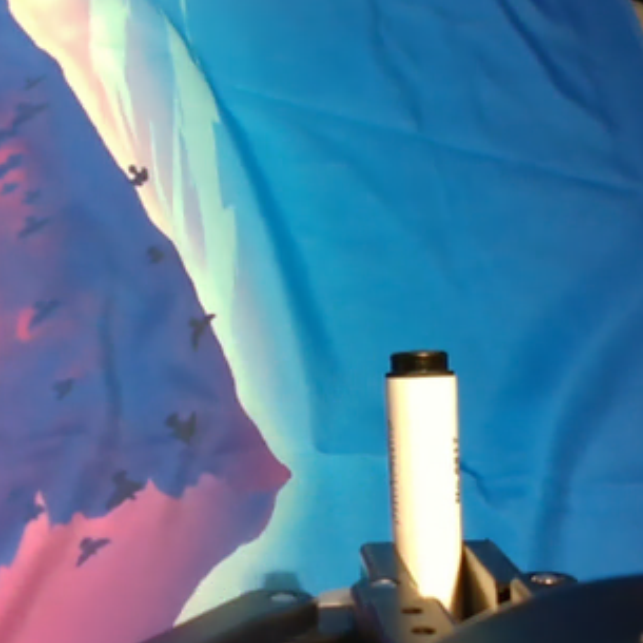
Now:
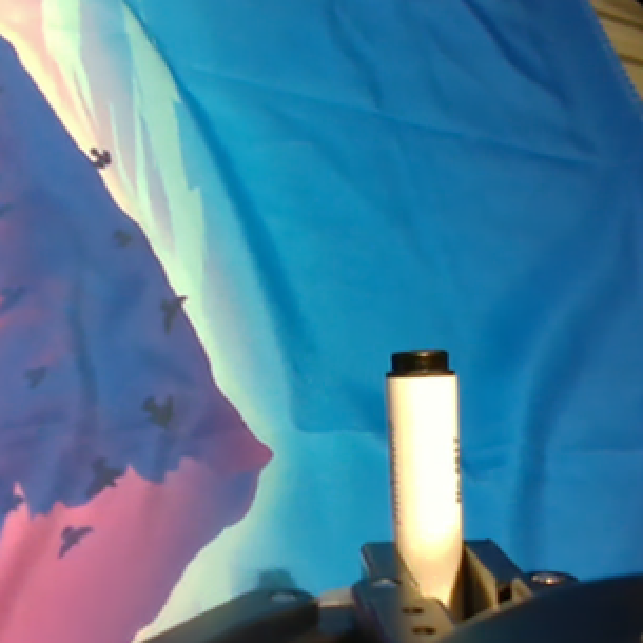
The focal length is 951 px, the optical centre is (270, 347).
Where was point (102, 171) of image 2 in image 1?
[139, 188]
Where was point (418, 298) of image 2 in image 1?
[448, 323]
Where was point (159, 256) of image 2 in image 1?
[190, 273]
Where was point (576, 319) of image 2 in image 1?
[609, 349]
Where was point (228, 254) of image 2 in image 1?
[259, 273]
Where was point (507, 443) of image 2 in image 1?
[530, 473]
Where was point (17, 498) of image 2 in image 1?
[39, 507]
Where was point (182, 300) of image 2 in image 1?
[210, 318]
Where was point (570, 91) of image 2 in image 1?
[616, 117]
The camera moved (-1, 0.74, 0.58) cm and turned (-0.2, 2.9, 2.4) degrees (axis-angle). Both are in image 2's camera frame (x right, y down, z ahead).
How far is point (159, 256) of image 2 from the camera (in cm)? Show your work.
Match in image 1: (190, 273)
Lens distortion: small
Without the rotation = (190, 273) rotated by (0.2, -2.9, -2.4) degrees = (138, 274)
Shift in x = 138 - 159 = -21 px
Pixels from centre = 138 - 270 = -132 px
Depth = (focal length · move right - pixels from centre · move ahead) / shift = (951 · (-1) - (-132) · 0.58) / (-21) = (-951 - (-76.56)) / (-21) = -874.44 / (-21) = 41.6 cm
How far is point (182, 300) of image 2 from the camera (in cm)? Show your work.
Match in image 1: (210, 318)
Lens distortion: small
Without the rotation = (210, 318) rotated by (0.2, -2.9, -2.4) degrees = (160, 318)
Shift in x = 160 - 182 = -22 px
Pixels from centre = 160 - 270 = -110 px
Depth = (focal length · move right - pixels from centre · move ahead) / shift = (951 · (-1) - (-110) · 0.58) / (-22) = (-951 - (-63.8)) / (-22) = -887.2 / (-22) = 40.3 cm
